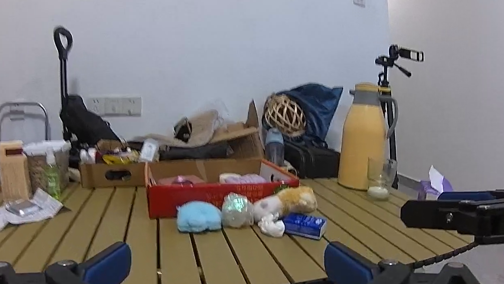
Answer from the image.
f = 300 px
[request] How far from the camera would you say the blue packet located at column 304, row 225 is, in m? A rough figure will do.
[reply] 0.53 m.
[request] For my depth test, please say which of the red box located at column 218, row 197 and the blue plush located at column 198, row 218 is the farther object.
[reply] The red box.
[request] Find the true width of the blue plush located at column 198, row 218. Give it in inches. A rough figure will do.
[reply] 3 in.
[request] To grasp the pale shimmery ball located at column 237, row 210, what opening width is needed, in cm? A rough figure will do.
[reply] 6 cm.
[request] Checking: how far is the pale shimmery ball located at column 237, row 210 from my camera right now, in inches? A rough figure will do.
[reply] 22 in.
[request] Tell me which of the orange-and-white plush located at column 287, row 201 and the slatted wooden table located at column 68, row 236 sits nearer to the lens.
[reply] The slatted wooden table.
